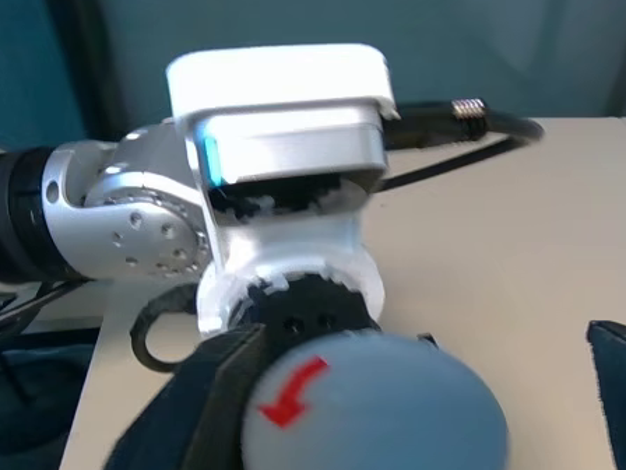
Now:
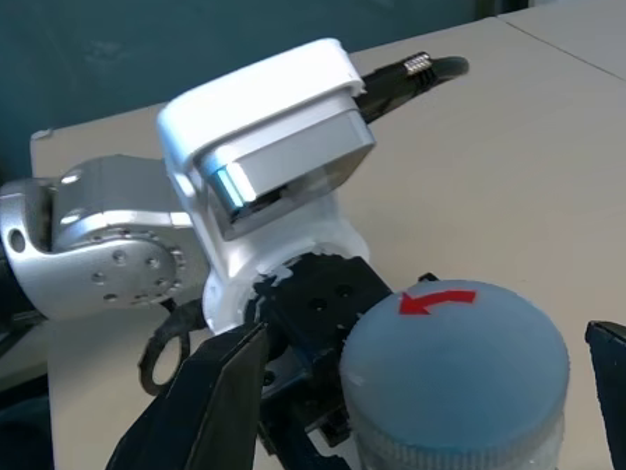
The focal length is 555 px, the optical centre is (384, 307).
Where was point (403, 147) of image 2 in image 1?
[486, 216]
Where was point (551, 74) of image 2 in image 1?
out of view
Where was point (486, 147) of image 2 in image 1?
[567, 238]
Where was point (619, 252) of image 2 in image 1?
out of view
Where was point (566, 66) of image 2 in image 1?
out of view
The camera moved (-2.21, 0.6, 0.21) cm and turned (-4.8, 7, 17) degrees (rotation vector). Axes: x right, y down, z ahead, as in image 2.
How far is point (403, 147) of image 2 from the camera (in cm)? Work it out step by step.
Same point in image 1: (486, 216)
Lens distortion: small
Without the rotation = (486, 216) rotated by (4.8, -7, -17) degrees = (381, 153)
Shift in x = 381 - 403 = -22 px
Pixels from centre = 381 - 384 = -3 px
Depth = (focal length * move right - pixels from centre * move ahead) / shift = (555 * (-2.21) - (-3) * 0.21) / (-22) = (-1226.55 - (-0.63)) / (-22) = -1225.92 / (-22) = 55.7 cm
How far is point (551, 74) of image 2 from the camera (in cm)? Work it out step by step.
Same point in image 1: out of view, so can't triangulate
Depth by eye ≈ 67.3 cm
